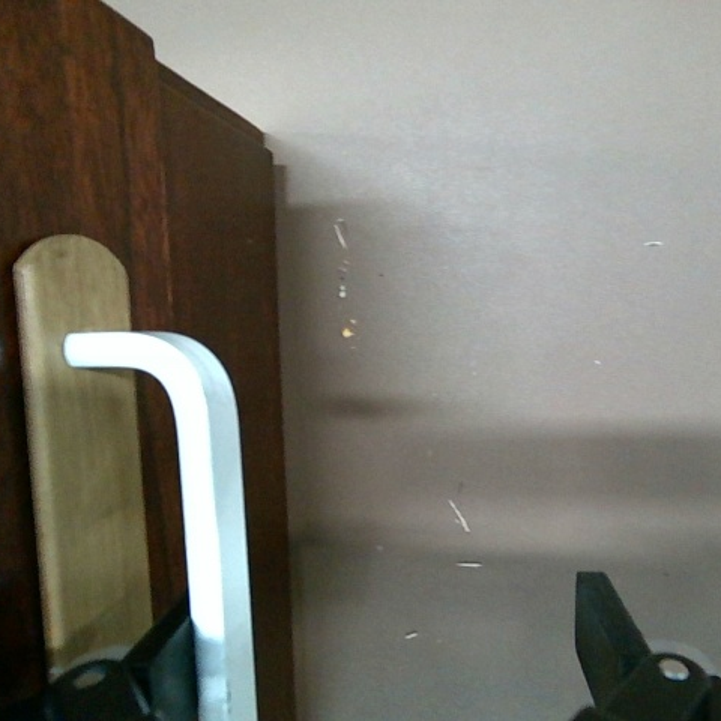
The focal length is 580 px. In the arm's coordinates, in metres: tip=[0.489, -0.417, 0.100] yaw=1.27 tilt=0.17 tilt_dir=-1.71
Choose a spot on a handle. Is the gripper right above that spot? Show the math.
Handle: pixel (208, 497)
Where the gripper would land: (459, 473)
Offset right in the picture: about -0.030 m
Offset up in the picture: about 0.041 m (measured parallel to the ground, though from here the point appears below the landing spot)
Picture right, in the arm's axes = (cos(yaw), sin(yaw)) = (cos(1.27), sin(1.27)) = (0.296, 0.955)
Picture up, in the arm's axes = (-sin(yaw), cos(yaw)) = (-0.955, 0.296)
Move = offset right * picture right + offset up * picture up = -0.030 * (0.296, 0.955) + 0.041 * (-0.955, 0.296) = (-0.048, -0.017) m
Goal = tip + move = (0.489, -0.417) + (-0.048, -0.017) = (0.441, -0.434) m
Length of the move = sqrt((-0.048)^2 + (-0.017)^2) = 0.051 m
Lined up (within 0.02 m)? 0.051 >= 0.02, so no
